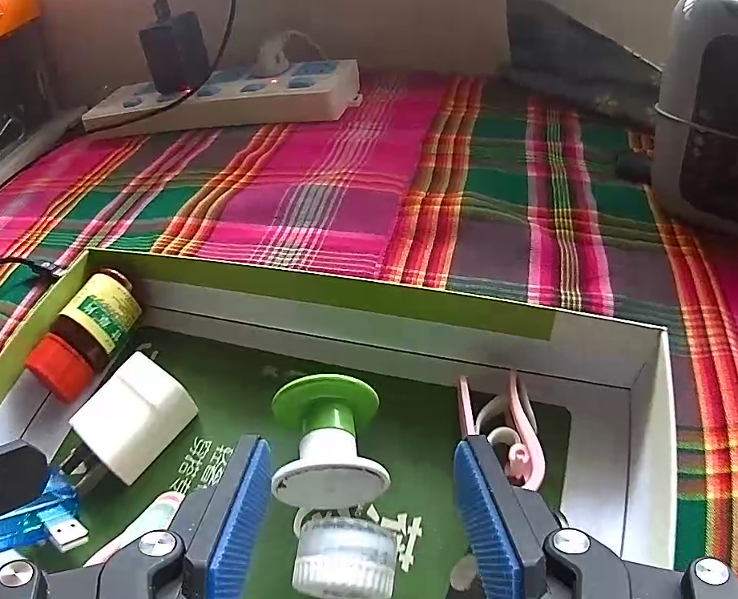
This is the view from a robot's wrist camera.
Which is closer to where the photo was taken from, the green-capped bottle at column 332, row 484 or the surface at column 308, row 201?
The green-capped bottle at column 332, row 484

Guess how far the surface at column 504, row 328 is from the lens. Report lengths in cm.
16.0cm

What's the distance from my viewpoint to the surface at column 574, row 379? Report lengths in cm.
16.6cm

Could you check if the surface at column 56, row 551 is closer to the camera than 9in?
Yes

